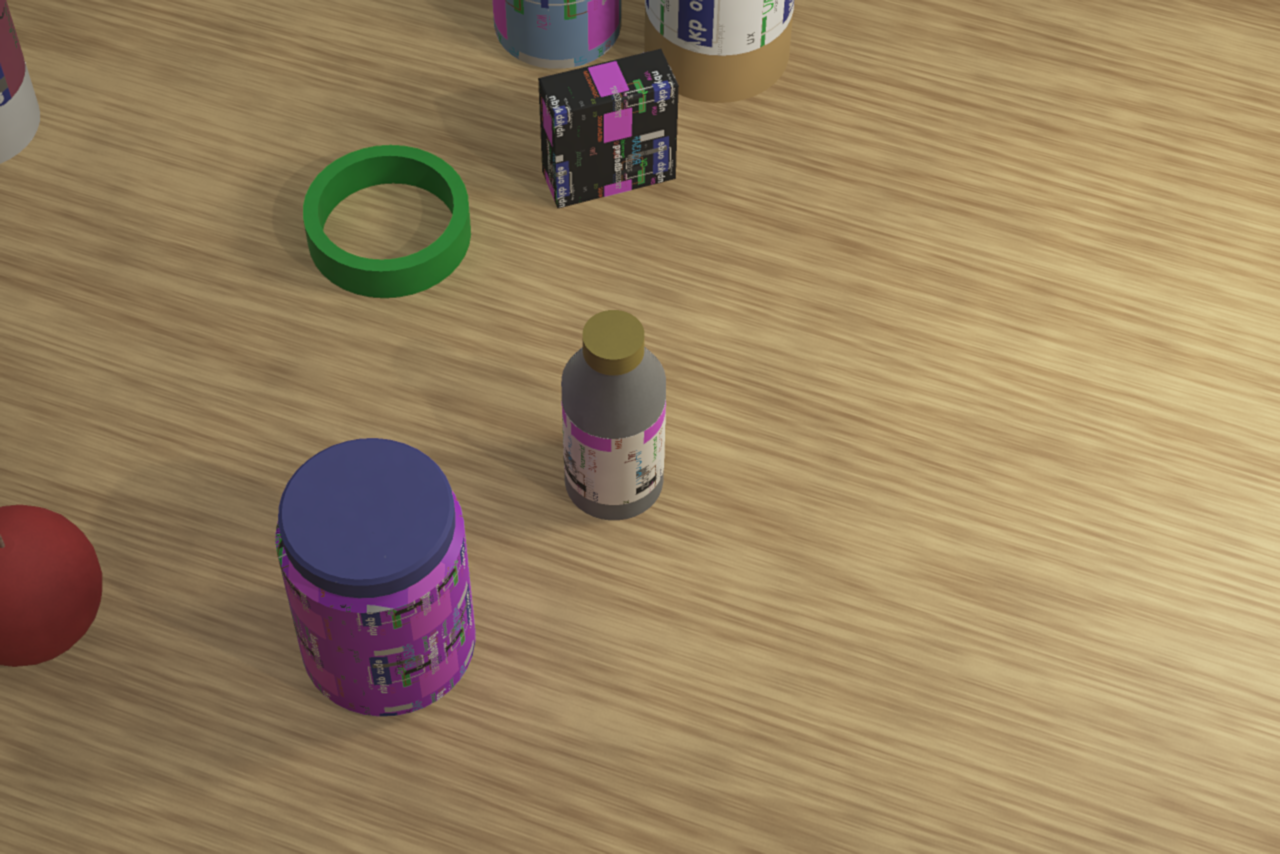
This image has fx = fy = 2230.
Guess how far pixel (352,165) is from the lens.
~1.267 m.
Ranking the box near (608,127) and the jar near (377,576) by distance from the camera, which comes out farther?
The box.
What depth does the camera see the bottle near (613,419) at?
~1.086 m.
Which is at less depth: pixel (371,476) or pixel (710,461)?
Pixel (371,476).
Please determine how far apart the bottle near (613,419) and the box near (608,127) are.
~0.222 m.
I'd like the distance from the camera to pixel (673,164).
~1.281 m.
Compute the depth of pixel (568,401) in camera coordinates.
~1.094 m.
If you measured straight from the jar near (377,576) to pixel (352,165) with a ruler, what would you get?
~0.352 m.
